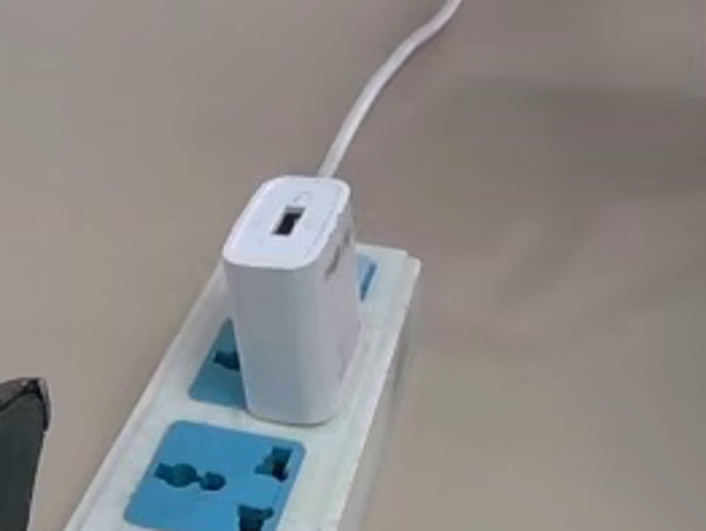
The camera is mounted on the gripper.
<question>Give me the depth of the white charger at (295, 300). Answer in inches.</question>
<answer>9.1 in</answer>
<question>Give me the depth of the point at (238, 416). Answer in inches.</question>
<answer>9.9 in</answer>
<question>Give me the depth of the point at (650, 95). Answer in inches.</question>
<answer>17.9 in</answer>
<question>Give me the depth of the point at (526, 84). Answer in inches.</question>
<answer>18.1 in</answer>
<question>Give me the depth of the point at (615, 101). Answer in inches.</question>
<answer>17.8 in</answer>
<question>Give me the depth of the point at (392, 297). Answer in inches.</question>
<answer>11.4 in</answer>
